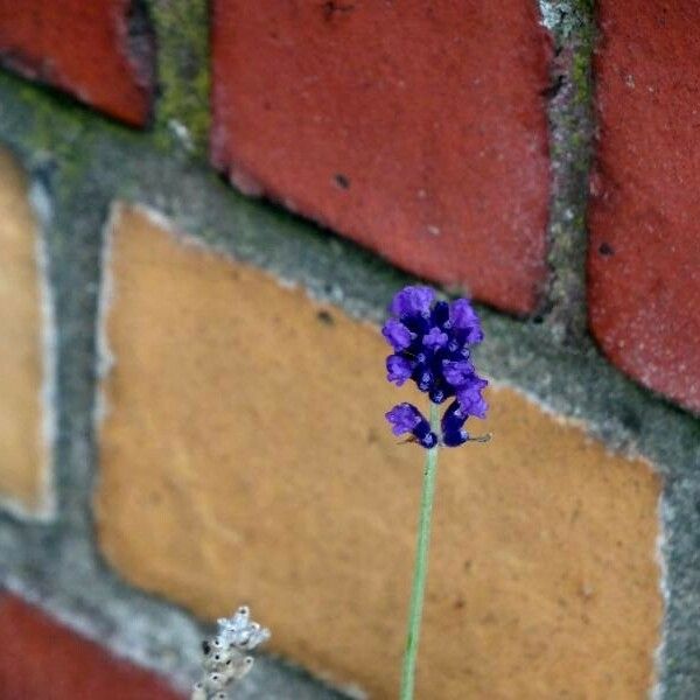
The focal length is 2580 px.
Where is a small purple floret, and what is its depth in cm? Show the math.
Position in the image: (412, 424)
Opposite edges: (392, 408), (436, 443)
Size in pixels = √((436 - 392)² + (443 - 408)²) = 56 px
Physical size ≈ 1.0 cm
Distance = focal length × physical size / size in pixels = 2580 × 1.0 / 56 = 46.1 cm
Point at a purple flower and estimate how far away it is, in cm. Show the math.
Position in the image: (435, 359)
Opposite edges: (419, 287), (454, 446)
Size in pixels = √((454 - 419)² + (446 - 287)²) = 163 px
Physical size ≈ 2.9 cm
Distance = focal length × physical size / size in pixels = 2580 × 2.9 / 163 = 45.9 cm
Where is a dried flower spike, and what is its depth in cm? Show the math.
Position in the image: (228, 655)
Opposite edges: (202, 699), (250, 611)
Size in pixels = √((250 - 202)² + (699 - 611)²) = 100 px
Physical size ≈ 1.9 cm
Distance = focal length × physical size / size in pixels = 2580 × 1.9 / 100 = 49.0 cm
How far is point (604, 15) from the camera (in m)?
0.469
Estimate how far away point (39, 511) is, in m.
0.637
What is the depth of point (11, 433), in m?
0.632
